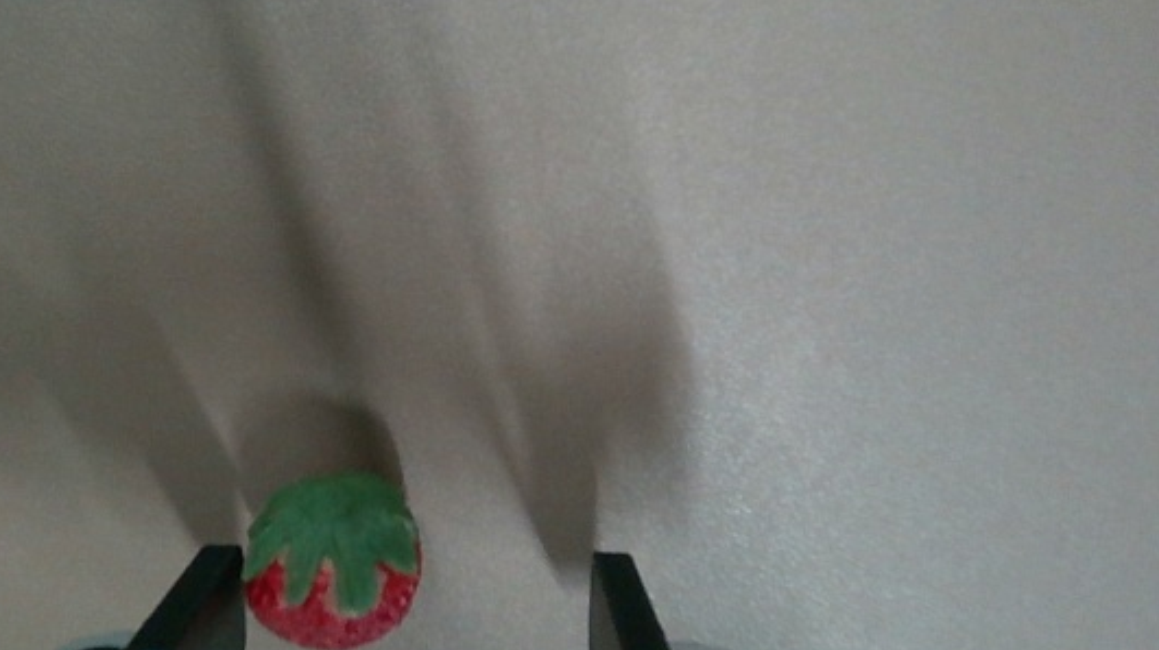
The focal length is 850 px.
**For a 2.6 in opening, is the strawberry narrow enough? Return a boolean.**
true

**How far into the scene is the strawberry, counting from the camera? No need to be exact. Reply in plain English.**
5 in, roughly.

